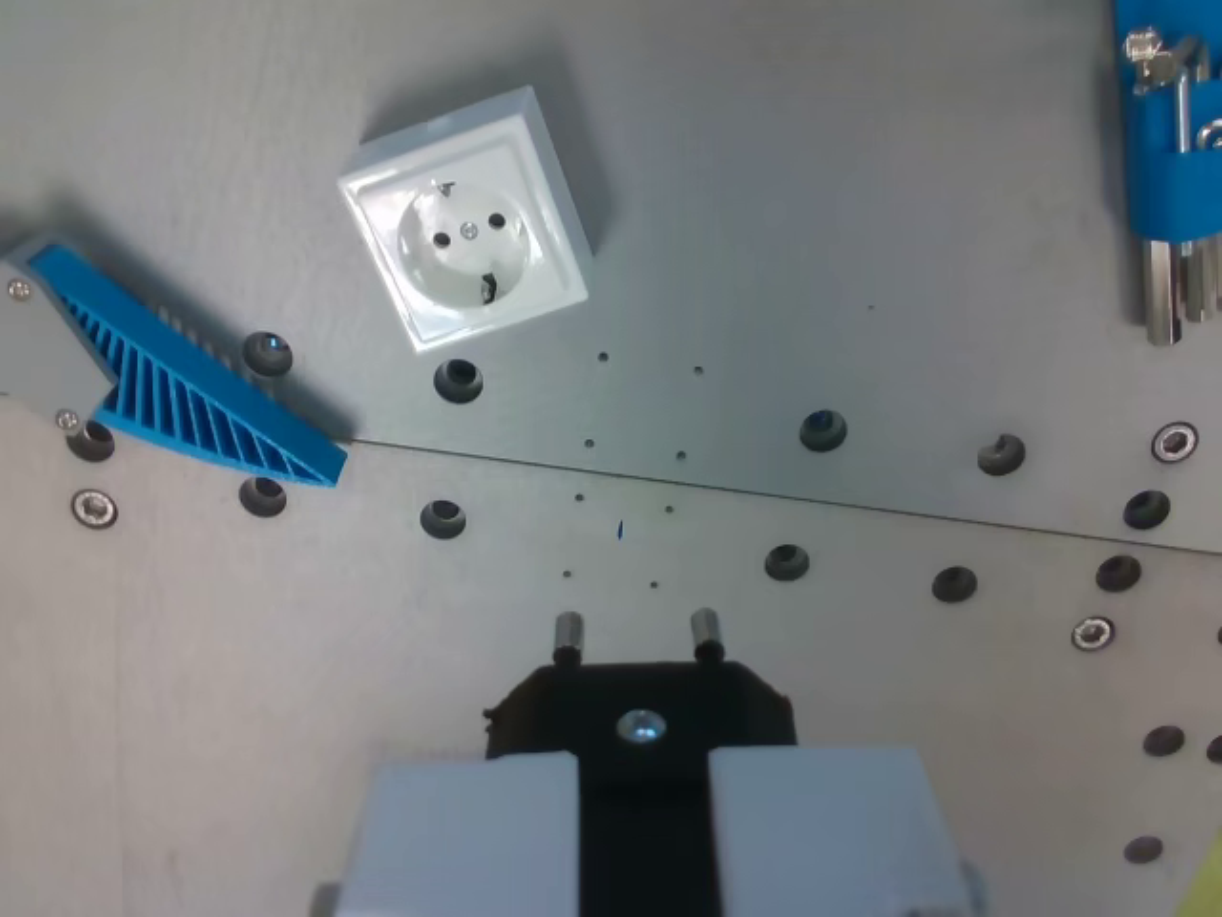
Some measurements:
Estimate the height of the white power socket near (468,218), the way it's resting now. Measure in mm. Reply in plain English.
Its top is 51 millimeters up.
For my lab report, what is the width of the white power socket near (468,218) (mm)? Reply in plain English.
roughly 65 millimeters
